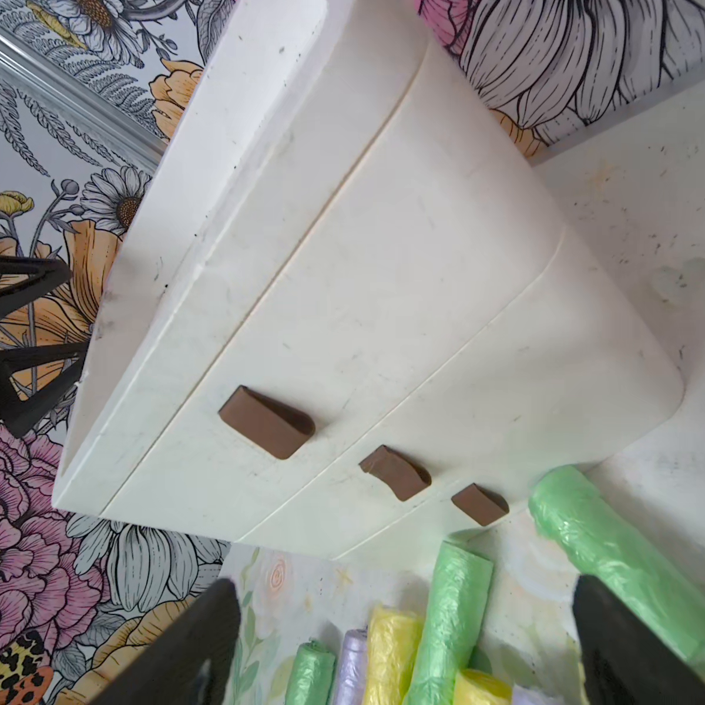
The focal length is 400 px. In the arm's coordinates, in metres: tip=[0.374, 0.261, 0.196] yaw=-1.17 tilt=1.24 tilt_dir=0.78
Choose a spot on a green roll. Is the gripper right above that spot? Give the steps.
Green roll: pixel (452, 610)
Spot straight below the gripper: (675, 634)
Offset right in the image ≈ -0.120 m
Offset up in the image ≈ 0.015 m
Image right, in the arm's axes = (cos(yaw), sin(yaw)) = (cos(-1.17), sin(-1.17)) = (0.390, -0.921)
Image up, in the arm's axes = (-sin(yaw), cos(yaw)) = (0.921, 0.390)
Move = offset right × image right + offset up × image up = -0.120 × (0.390, -0.921) + 0.015 × (0.921, 0.390) = (-0.033, 0.116) m
Goal = tip + move = (0.374, 0.261) + (-0.033, 0.116) = (0.341, 0.377) m
Distance to move = √((-0.033)² + 0.116²) = 0.121 m
Lined up (within 0.02 m)? 0.121 ≥ 0.02, so no
